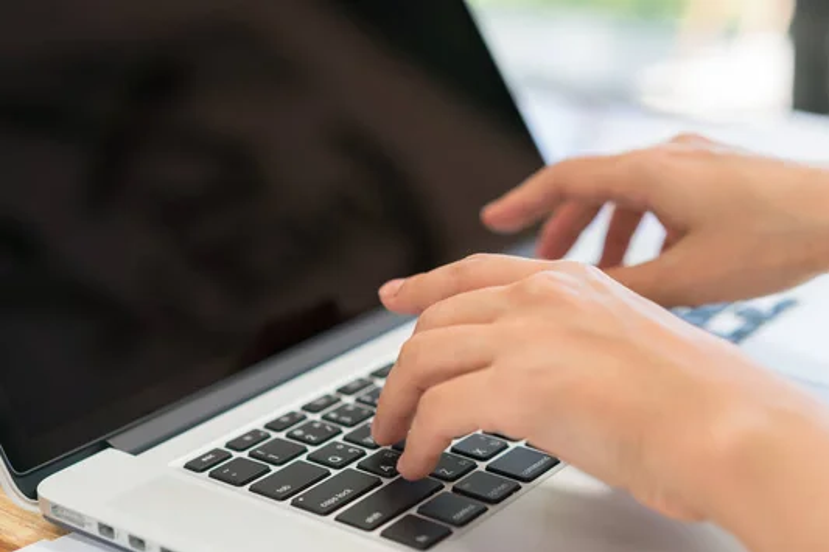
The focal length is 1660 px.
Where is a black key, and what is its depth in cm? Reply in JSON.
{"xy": [389, 503], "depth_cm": 56.2}
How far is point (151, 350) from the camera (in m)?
0.628
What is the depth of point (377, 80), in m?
0.749
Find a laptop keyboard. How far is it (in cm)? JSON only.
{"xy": [367, 470], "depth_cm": 58.4}
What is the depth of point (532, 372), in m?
0.531
